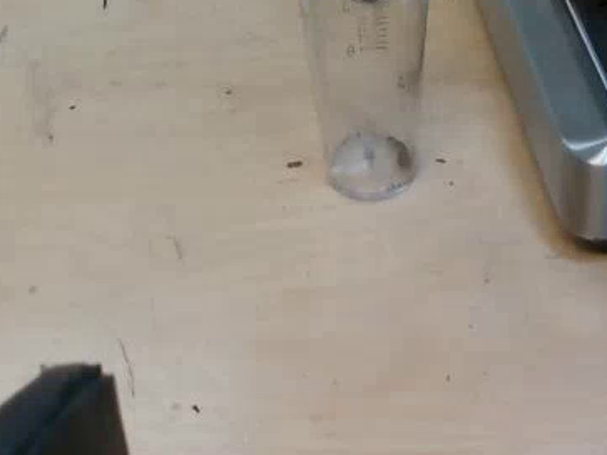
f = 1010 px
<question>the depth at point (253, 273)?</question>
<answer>41.4 centimeters.</answer>
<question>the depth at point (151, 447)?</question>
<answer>36.6 centimeters.</answer>
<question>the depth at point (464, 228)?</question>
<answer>42.0 centimeters.</answer>
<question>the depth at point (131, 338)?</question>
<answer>39.8 centimeters.</answer>
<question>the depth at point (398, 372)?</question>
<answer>37.7 centimeters.</answer>
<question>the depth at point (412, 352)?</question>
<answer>38.2 centimeters.</answer>
